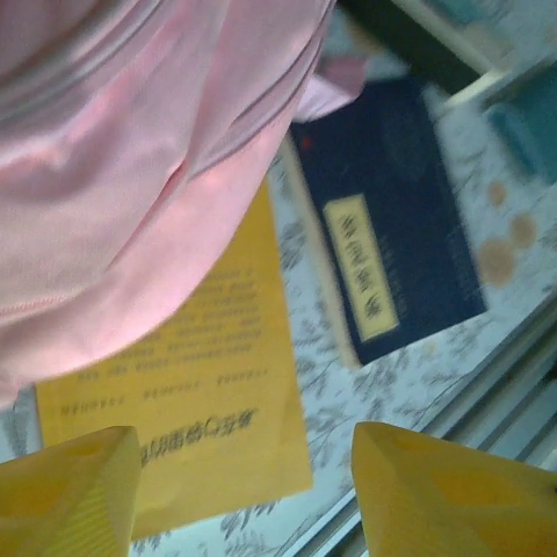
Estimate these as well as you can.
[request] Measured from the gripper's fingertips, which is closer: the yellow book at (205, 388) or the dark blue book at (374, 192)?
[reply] yellow book
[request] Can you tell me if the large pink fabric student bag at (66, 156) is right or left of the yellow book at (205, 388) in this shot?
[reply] left
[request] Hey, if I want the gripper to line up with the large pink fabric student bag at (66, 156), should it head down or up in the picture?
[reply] up
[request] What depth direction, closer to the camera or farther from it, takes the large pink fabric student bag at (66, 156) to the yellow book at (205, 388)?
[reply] farther
